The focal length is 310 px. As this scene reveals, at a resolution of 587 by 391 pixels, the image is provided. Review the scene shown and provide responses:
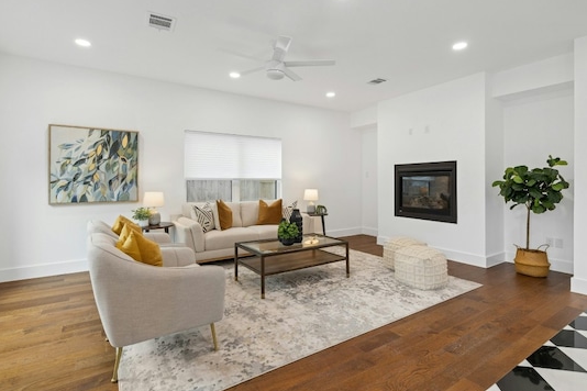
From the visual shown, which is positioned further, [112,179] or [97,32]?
[112,179]

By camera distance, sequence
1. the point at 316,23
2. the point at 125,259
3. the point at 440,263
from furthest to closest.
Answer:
the point at 440,263
the point at 316,23
the point at 125,259

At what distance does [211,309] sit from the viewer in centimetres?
228

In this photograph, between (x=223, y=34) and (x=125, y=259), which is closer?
(x=125, y=259)

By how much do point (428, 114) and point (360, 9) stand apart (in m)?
3.02

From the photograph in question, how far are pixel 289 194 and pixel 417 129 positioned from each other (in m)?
2.75

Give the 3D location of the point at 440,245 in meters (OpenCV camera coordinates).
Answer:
(2.46, 0.83, 5.20)

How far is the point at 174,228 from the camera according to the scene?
4.80 meters

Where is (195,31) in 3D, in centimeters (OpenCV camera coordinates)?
(-107, -179, 329)

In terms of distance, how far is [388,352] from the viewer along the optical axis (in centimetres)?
234

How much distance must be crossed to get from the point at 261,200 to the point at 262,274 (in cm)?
236

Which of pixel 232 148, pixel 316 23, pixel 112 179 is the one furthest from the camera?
pixel 232 148

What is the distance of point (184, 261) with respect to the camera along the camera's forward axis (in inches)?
124

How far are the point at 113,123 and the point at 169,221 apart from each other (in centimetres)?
170

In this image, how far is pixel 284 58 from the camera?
3.72 m

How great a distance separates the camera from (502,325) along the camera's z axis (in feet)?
8.98

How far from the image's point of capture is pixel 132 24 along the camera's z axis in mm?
3160

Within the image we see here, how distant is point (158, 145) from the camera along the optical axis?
4.98 meters

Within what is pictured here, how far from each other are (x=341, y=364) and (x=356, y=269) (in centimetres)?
232

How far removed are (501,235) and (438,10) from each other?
369 cm

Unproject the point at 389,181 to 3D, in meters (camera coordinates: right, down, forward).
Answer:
(1.89, -0.28, 6.06)

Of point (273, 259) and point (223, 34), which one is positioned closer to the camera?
point (223, 34)

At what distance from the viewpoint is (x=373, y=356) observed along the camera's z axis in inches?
90.0
